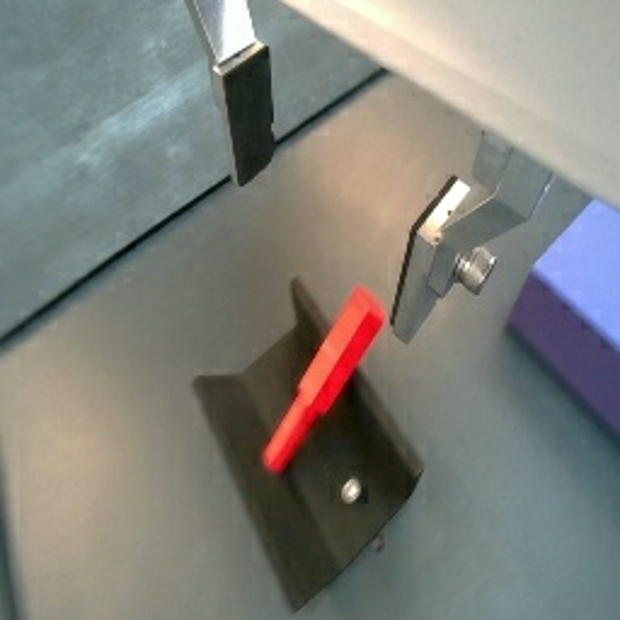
pixel (61, 85) distance from lens: 31.5 centimetres
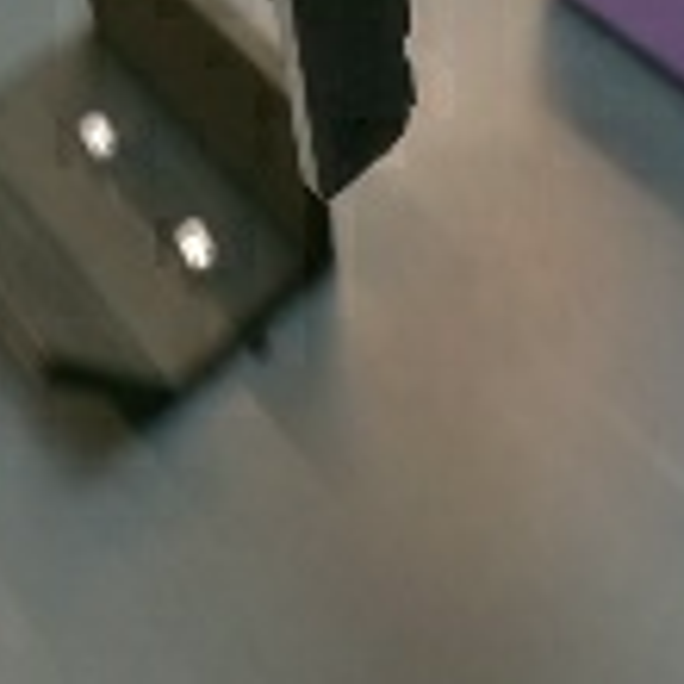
pixel (96, 593) distance from lens: 24.8 centimetres
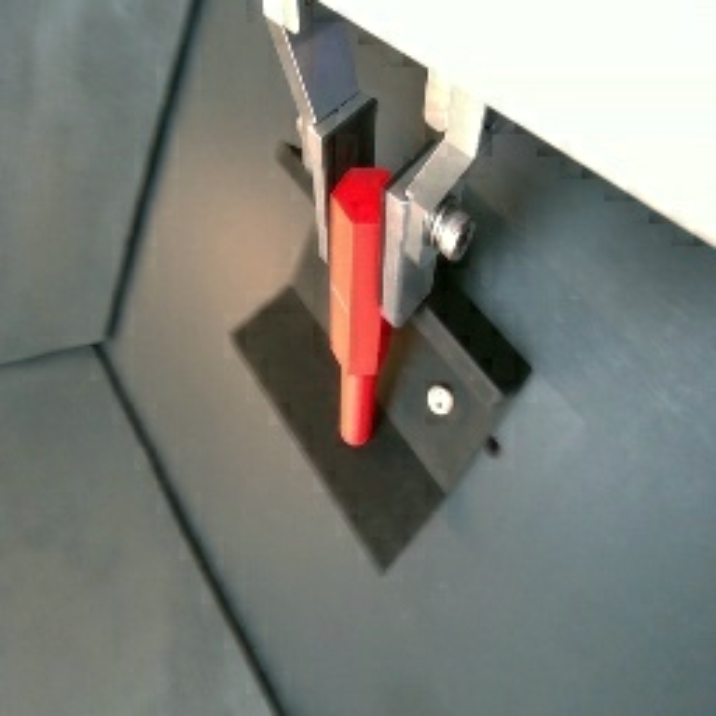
pixel (460, 471) distance from lens: 19.7 centimetres
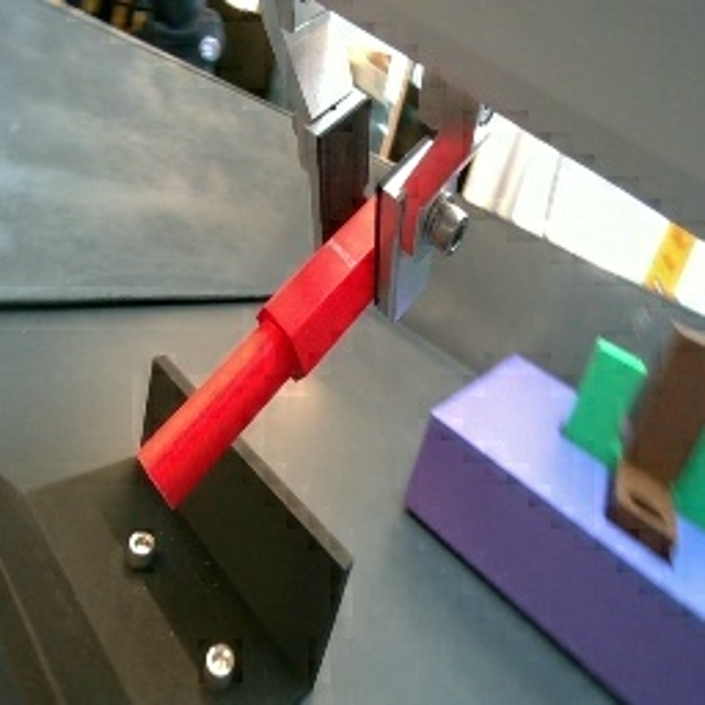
pixel (39, 34) distance from lens: 34.2 centimetres
